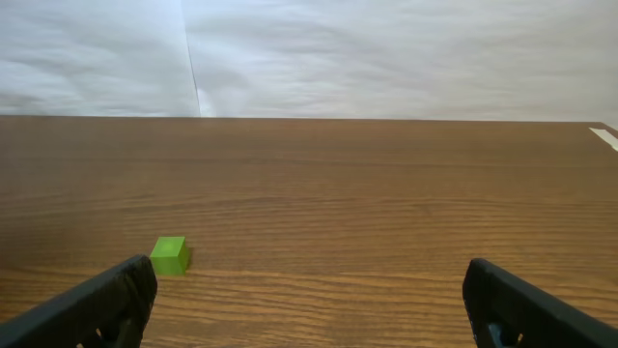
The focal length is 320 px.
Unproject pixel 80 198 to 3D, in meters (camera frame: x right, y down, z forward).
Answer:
(-0.297, 0.027, 0.406)

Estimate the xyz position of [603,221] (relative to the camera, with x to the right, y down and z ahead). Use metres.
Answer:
(0.350, 0.053, 0.372)

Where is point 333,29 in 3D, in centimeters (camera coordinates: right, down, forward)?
(4.1, -25.0, 53.1)

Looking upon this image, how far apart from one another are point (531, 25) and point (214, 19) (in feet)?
1.731

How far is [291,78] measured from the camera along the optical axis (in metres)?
0.581

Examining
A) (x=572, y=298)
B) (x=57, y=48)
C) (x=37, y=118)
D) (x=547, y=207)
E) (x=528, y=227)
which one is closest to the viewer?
(x=572, y=298)

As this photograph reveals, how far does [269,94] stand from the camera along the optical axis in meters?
0.599

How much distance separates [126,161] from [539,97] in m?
0.730

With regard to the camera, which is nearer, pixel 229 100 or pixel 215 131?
pixel 215 131

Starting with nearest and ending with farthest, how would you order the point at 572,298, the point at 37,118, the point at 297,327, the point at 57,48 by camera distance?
1. the point at 297,327
2. the point at 572,298
3. the point at 57,48
4. the point at 37,118

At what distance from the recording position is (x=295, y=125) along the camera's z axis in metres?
0.591

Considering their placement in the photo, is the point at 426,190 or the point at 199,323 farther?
the point at 426,190

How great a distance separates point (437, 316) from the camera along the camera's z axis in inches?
10.64

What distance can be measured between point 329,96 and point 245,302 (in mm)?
423

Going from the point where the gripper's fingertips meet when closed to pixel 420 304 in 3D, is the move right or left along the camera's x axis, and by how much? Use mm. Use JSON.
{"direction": "right", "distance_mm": 99}

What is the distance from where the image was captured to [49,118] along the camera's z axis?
2.027 ft

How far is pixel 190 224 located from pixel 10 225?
210 millimetres

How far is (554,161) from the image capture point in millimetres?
488

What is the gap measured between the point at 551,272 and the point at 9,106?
93.5 centimetres

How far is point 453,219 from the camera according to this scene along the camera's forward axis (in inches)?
14.72

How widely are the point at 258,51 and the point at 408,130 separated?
1.000 ft

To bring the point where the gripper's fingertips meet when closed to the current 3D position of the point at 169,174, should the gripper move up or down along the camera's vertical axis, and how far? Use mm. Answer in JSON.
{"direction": "up", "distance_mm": 33}

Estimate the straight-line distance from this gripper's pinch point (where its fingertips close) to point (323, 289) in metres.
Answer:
0.209

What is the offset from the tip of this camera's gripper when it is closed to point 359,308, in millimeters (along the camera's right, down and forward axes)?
(44, 86, 178)

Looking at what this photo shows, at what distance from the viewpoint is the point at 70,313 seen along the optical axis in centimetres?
6.8

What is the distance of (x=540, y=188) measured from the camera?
1.408ft

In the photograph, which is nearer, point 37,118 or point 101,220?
point 101,220
